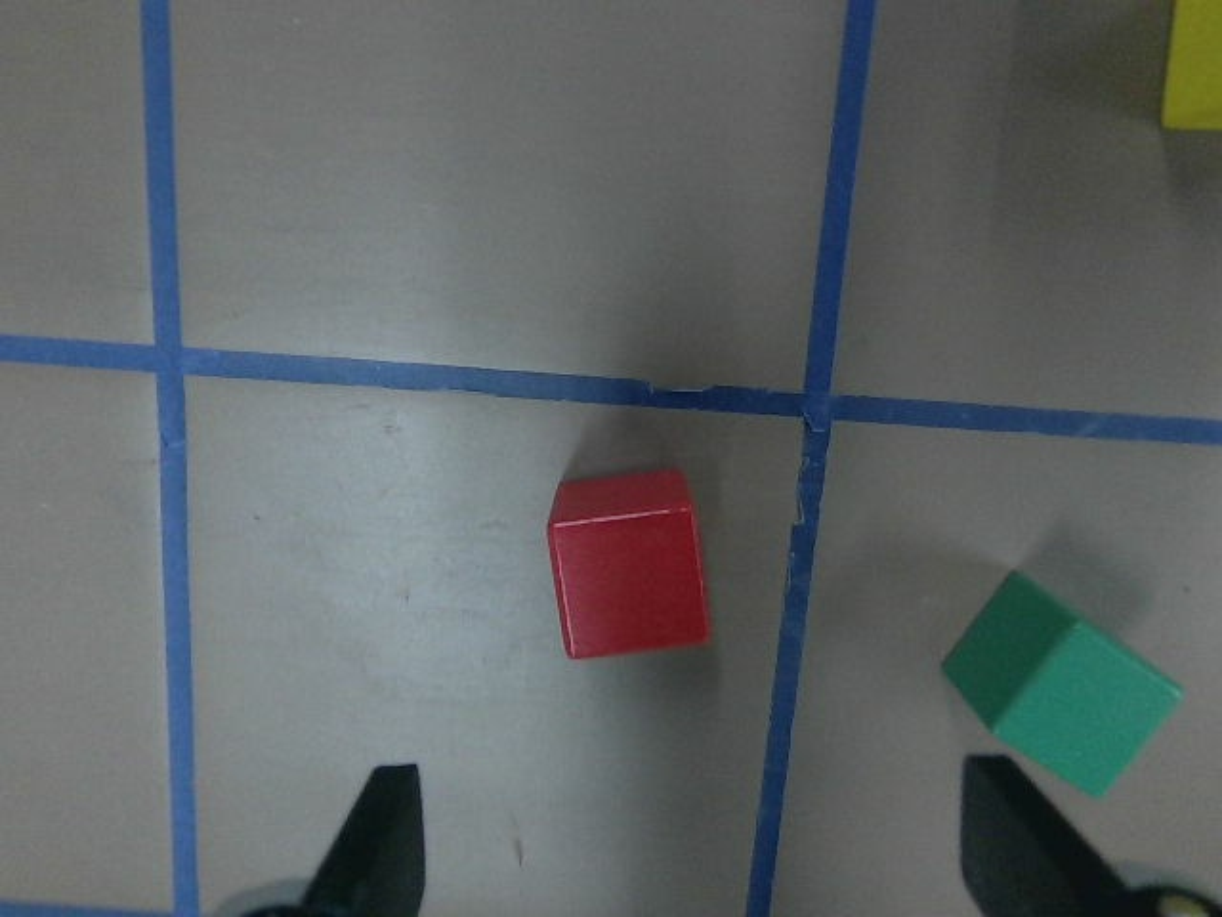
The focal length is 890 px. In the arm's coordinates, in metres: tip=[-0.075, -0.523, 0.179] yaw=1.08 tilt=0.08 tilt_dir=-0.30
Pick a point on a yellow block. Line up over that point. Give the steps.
Yellow block: pixel (1194, 65)
Going straight down, the gripper lands at: (651, 569)
Error right in the image ≈ 0.177 m
Error up in the image ≈ 0.156 m
Image right, in the arm's axes = (cos(yaw), sin(yaw)) = (cos(1.08), sin(1.08)) = (0.471, 0.882)
Image up, in the arm's axes = (-sin(yaw), cos(yaw)) = (-0.882, 0.471)
Move = error right · image right + error up · image up = 0.177 · (0.471, 0.882) + 0.156 · (-0.882, 0.471) = (-0.054, 0.230) m
Target = tip + move = (-0.075, -0.523) + (-0.054, 0.230) = (-0.129, -0.293) m
Distance to move = √((-0.054)² + 0.230²) = 0.236 m
Lined up already (within 0.02 m)? 0.236 ≥ 0.02, so no
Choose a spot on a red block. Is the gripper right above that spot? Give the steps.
Red block: pixel (621, 533)
Going straight down, the gripper lands at: (651, 569)
Error right in the image ≈ -0.010 m
Error up in the image ≈ 0.012 m
Image right, in the arm's axes = (cos(yaw), sin(yaw)) = (cos(1.08), sin(1.08)) = (0.471, 0.882)
Image up, in the arm's axes = (-sin(yaw), cos(yaw)) = (-0.882, 0.471)
Move = error right · image right + error up · image up = -0.010 · (0.471, 0.882) + 0.012 · (-0.882, 0.471) = (-0.015, -0.003) m
Target = tip + move = (-0.075, -0.523) + (-0.015, -0.003) = (-0.090, -0.526) m
Distance to move = √((-0.015)² + (-0.003)²) = 0.015 m
Lined up (within 0.02 m)? 0.015 < 0.02, so yes
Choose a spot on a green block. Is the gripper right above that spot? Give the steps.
Green block: pixel (1066, 696)
Going straight down, the gripper lands at: (651, 569)
Error right in the image ≈ 0.138 m
Error up in the image ≈ -0.049 m
Image right, in the arm's axes = (cos(yaw), sin(yaw)) = (cos(1.08), sin(1.08)) = (0.471, 0.882)
Image up, in the arm's axes = (-sin(yaw), cos(yaw)) = (-0.882, 0.471)
Move = error right · image right + error up · image up = 0.138 · (0.471, 0.882) + (-0.049) · (-0.882, 0.471) = (0.108, 0.099) m
Target = tip + move = (-0.075, -0.523) + (0.108, 0.099) = (0.033, -0.424) m
Distance to move = √(0.108² + 0.099²) = 0.147 m
Lined up (within 0.02 m)? 0.147 ≥ 0.02, so no
